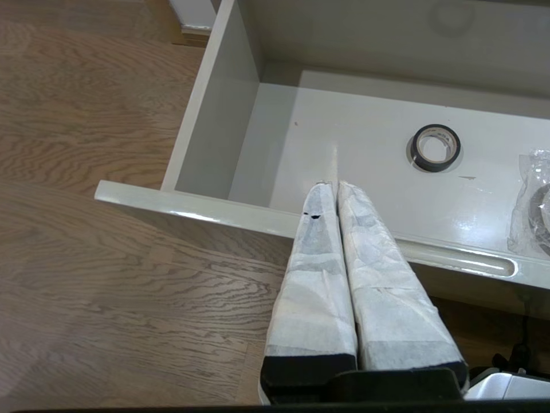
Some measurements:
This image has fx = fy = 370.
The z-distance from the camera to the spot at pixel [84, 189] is 105.3 centimetres.
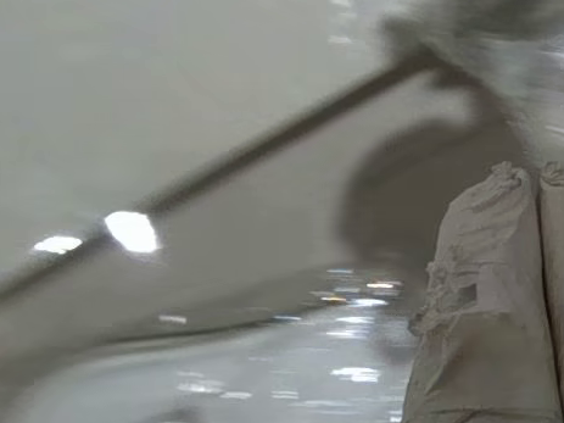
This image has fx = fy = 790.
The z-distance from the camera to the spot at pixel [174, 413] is 48.7 centimetres.
